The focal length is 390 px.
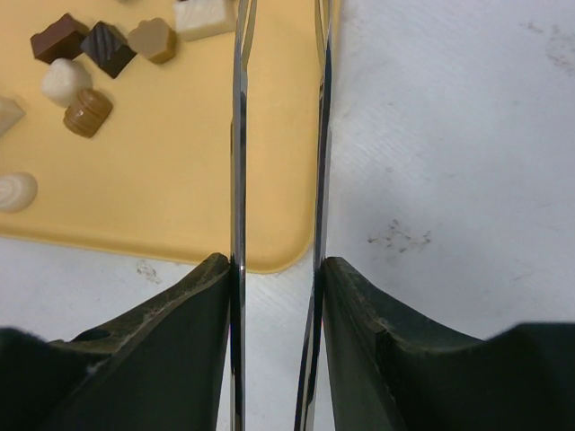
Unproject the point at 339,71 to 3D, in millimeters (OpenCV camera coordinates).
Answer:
(32, -90, 242)

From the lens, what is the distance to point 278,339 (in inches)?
10.33

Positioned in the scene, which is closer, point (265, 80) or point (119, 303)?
point (265, 80)

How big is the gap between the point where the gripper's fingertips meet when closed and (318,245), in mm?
101

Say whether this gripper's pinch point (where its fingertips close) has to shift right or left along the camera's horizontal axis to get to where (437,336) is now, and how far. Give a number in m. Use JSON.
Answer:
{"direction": "right", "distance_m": 0.032}

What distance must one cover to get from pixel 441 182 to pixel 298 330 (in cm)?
13.1

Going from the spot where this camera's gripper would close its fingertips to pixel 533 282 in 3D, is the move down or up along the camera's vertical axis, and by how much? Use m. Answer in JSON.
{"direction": "down", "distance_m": 0.022}

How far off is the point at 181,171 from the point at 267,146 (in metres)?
0.062

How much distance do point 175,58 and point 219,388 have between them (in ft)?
0.704

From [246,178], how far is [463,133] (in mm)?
136

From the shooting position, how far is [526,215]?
231 mm

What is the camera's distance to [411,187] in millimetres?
241

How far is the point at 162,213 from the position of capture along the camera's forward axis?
0.267 m

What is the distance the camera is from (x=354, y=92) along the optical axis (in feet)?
0.793

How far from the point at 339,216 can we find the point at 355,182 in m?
0.024

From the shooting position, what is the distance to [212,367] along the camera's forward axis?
4.28 inches

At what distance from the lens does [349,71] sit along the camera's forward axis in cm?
24.1

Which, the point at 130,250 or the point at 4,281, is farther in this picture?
the point at 4,281

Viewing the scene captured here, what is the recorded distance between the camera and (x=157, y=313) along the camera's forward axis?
8.6 cm

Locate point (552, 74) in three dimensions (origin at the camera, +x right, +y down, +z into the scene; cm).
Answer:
(15.3, -8.1, 22.3)

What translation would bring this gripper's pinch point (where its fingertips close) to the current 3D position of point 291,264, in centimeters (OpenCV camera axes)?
(0.7, 1.3, 9.4)

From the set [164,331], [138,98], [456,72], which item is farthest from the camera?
[138,98]

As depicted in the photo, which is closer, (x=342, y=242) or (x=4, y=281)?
(x=342, y=242)

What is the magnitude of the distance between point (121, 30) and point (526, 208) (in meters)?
0.283

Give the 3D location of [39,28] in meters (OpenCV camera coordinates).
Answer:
(-0.175, -0.132, 0.270)

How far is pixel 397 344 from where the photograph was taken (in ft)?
0.211

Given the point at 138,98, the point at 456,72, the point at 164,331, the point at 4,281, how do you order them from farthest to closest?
the point at 4,281, the point at 138,98, the point at 456,72, the point at 164,331
